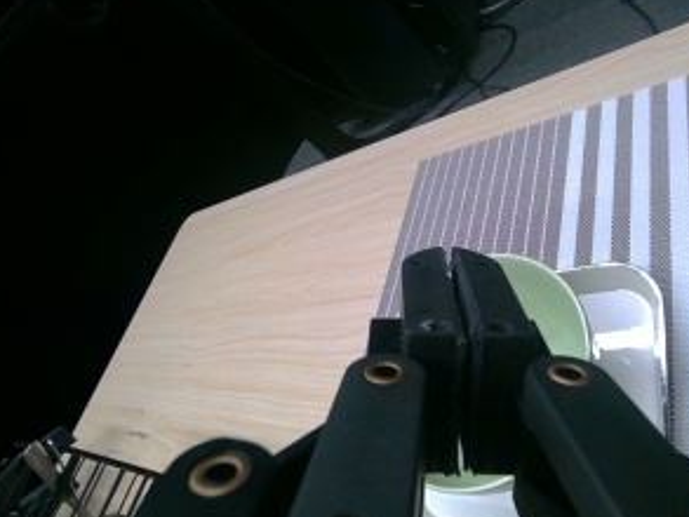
Who's closer to the camera, the spot at pixel (499,428) or the spot at pixel (494,511)? Tell me briefly.
The spot at pixel (499,428) is closer.
Who's closer to the camera, the spot at pixel (459,123) or the spot at pixel (464,403)? Tell me briefly.
The spot at pixel (464,403) is closer.
Who's closer to the camera, the spot at pixel (156,203) or the spot at pixel (182,264)? Tell me briefly.
The spot at pixel (182,264) is closer.
How far back from the lens is the spot at pixel (459,421) (centimeters)? Tell me briefly.
Maybe 8.1 centimetres.
Give me the direct distance from the spot at pixel (459,123) to the spot at pixel (494,511). Measure in centimeters. Tell me briefly.
About 34.0 centimetres apart.
Can you estimate how far the spot at pixel (182,264) is from the spot at pixel (459,421) (centimeters)? Tell me briefly.
Estimated: 73.5 centimetres.
